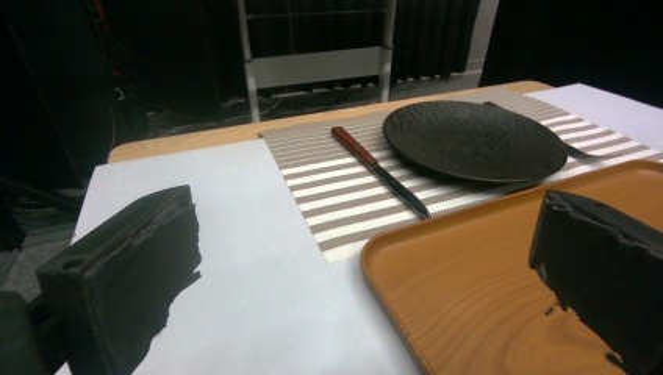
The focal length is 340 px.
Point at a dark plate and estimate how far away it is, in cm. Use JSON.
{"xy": [473, 141], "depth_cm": 42.4}
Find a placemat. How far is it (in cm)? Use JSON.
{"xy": [351, 207], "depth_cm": 32.9}
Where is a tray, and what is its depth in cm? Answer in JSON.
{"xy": [482, 324], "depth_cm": 22.2}
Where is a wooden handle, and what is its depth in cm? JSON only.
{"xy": [341, 136], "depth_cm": 43.0}
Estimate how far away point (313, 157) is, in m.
0.41
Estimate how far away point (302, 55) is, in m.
1.81
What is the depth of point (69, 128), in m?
1.23
